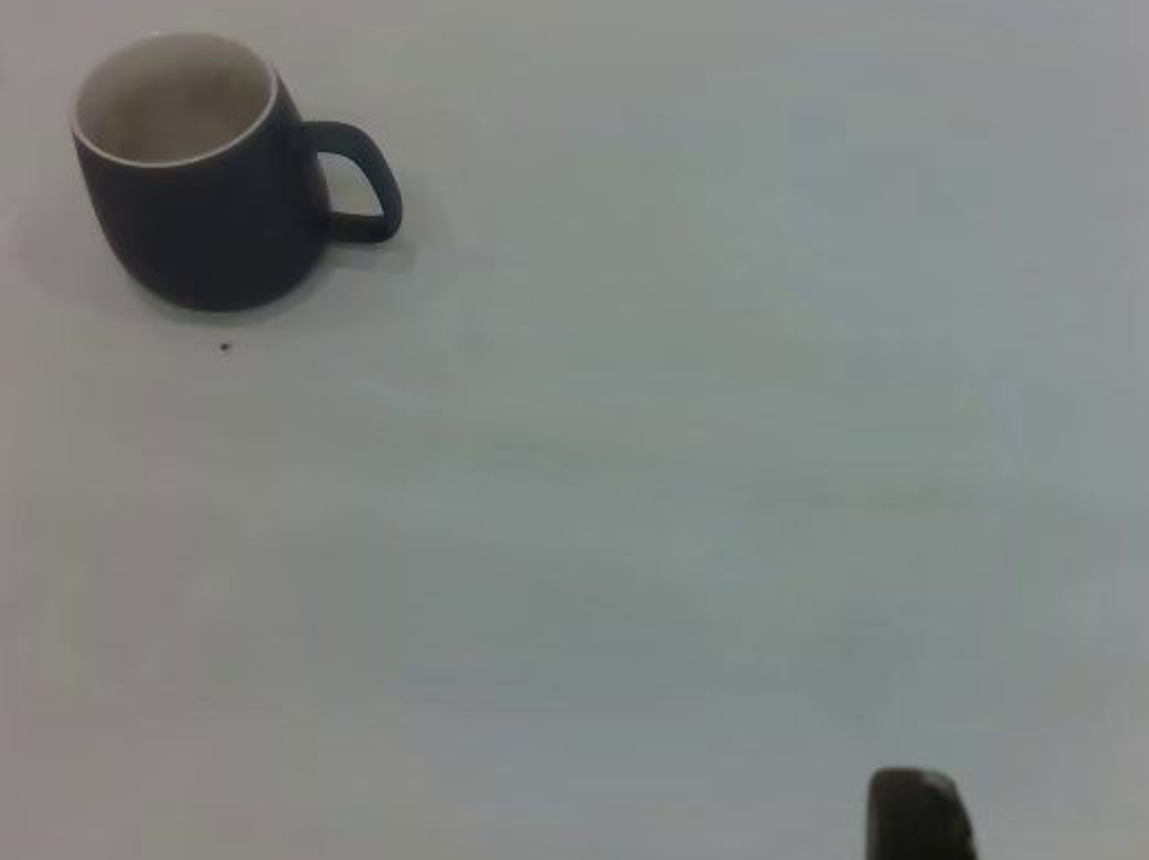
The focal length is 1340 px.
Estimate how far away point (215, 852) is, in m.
0.465
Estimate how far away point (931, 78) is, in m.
0.671
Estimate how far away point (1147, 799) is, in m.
0.480
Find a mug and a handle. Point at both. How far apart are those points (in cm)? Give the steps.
Mug: pixel (199, 153), depth: about 55.2 cm
Handle: pixel (331, 137), depth: about 54.7 cm
Offset in the image plane: about 5.5 cm
Depth offset = 55.2 - 54.7 = 0.5 cm
Total distance = sqrt(offset in the image plane^2 + depth offset^2) = sqrt(5.5^2 + 0.5^2) = 5.5 cm
